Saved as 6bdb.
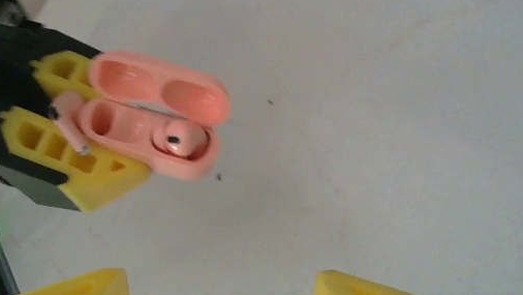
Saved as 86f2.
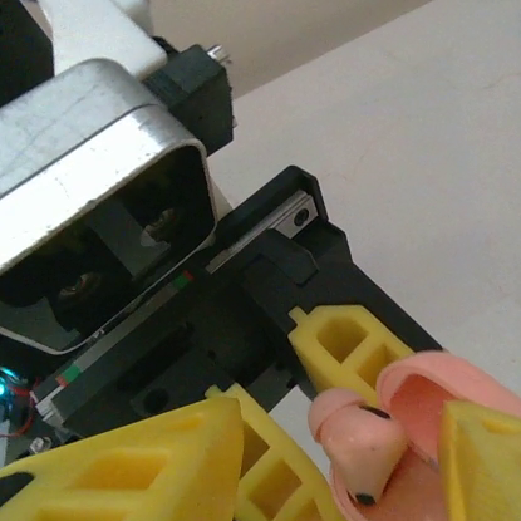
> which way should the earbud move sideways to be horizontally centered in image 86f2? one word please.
Left.
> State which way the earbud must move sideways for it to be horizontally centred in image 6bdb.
Right.
